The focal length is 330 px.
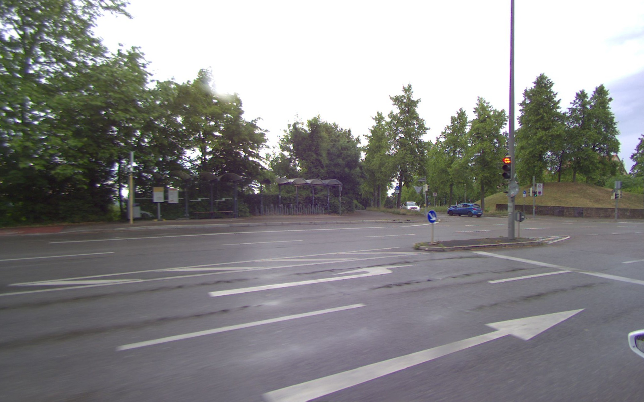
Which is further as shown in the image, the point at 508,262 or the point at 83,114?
the point at 83,114

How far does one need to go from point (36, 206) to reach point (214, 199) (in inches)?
356

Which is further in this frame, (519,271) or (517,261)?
(517,261)

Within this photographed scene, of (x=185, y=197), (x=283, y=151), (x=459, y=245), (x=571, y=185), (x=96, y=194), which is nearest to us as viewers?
(x=459, y=245)

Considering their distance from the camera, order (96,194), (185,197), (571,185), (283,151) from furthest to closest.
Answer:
1. (571,185)
2. (283,151)
3. (185,197)
4. (96,194)

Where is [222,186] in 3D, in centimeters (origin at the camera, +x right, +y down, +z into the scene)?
(-701, -111, 2267)

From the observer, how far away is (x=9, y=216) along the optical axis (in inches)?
624

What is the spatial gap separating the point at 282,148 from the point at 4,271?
24.0 meters

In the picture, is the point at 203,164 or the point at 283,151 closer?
the point at 203,164

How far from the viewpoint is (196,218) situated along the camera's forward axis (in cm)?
1866

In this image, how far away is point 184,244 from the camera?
1016 centimetres

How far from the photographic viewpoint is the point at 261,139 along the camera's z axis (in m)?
23.2

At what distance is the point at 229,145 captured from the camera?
20559 millimetres

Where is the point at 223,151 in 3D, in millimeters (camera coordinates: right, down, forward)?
(-7003, -3477, 22862)

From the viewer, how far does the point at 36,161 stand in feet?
47.7

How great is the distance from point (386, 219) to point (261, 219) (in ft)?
29.9

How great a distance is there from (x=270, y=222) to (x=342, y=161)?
12.6 m

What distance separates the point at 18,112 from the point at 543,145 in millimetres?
55346

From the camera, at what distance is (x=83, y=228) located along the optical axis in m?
14.1

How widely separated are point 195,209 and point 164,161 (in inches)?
135

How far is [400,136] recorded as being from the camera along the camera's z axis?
33.9 metres

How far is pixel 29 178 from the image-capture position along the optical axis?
1543 cm

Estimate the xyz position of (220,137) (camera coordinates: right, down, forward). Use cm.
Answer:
(-631, -388, 2008)
